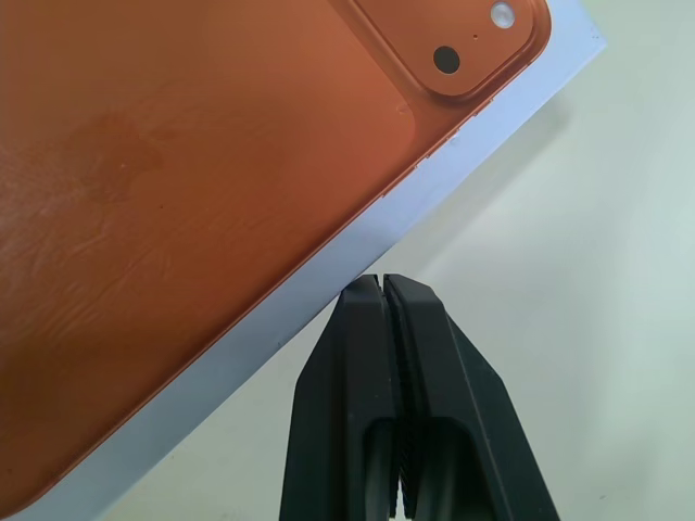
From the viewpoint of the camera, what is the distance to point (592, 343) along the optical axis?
0.143m

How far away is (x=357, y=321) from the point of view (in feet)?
0.250

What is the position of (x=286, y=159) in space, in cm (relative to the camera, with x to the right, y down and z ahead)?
(-1.3, -2.3, 9.7)

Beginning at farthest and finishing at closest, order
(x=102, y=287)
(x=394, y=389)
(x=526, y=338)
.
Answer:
(x=526, y=338)
(x=102, y=287)
(x=394, y=389)

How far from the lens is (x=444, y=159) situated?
0.095 metres

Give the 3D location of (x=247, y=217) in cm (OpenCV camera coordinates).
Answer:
(-2.1, -0.9, 9.4)

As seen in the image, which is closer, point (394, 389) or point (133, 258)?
point (394, 389)

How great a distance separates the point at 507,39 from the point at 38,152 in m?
0.108

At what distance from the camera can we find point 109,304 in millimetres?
87

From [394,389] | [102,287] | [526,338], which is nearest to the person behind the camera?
[394,389]

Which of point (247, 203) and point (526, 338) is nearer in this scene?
point (247, 203)

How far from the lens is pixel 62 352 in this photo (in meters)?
0.085

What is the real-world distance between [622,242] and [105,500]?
0.167 meters

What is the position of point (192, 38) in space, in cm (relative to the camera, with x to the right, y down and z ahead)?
(-3.3, -4.9, 9.4)

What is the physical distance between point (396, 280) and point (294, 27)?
0.063 m

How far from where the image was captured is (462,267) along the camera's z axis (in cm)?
13.7

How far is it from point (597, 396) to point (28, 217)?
0.553 feet

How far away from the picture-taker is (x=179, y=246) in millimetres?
91

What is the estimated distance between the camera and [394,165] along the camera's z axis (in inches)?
3.99

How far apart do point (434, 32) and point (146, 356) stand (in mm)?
99

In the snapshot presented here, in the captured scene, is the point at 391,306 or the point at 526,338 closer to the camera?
the point at 391,306

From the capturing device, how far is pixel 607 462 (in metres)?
0.138

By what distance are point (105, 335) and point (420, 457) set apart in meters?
0.066
